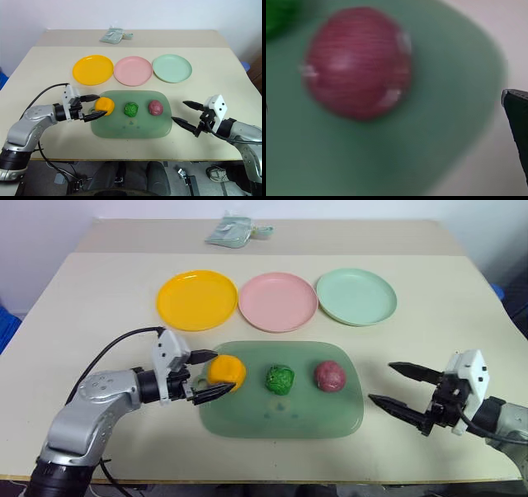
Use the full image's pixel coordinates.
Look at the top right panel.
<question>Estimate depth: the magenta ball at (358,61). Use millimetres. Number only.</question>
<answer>171</answer>
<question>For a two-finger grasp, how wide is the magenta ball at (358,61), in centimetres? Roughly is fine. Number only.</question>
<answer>6</answer>
